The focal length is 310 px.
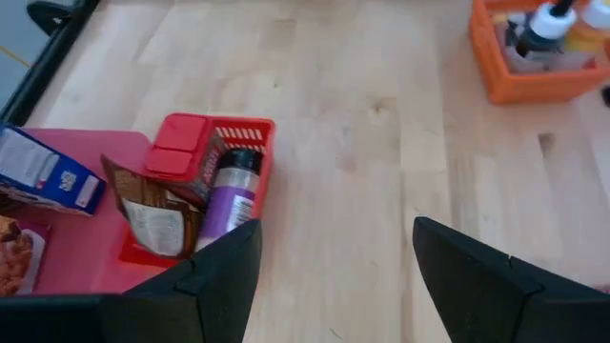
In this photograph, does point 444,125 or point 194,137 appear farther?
point 444,125

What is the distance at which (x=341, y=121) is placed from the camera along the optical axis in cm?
35.7

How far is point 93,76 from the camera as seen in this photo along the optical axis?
436 mm

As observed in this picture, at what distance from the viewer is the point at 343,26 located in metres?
0.423

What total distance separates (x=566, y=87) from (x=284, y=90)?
298 mm

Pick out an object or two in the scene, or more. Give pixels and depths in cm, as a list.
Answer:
- orange bin (534, 57): 29.4 cm
- red basket (267, 163): 27.9 cm
- brown packet (157, 214): 24.8 cm
- purple bottle (229, 195): 27.8 cm

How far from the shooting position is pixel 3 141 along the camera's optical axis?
24.5 cm

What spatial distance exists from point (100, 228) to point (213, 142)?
0.168 m

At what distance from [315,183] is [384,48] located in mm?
209

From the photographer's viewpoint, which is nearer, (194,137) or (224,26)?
(194,137)

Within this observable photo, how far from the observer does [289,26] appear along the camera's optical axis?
435 millimetres

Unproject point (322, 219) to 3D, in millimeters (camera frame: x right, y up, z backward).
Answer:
(15, -45, -309)

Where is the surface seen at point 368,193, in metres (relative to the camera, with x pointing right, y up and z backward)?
(0.062, -0.019, -0.315)

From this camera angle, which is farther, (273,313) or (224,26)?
(224,26)

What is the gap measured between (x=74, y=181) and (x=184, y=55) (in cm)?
22.4

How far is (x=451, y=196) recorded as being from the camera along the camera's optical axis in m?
0.304

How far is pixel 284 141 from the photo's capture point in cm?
35.4

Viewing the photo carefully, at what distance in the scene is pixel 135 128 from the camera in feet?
1.268
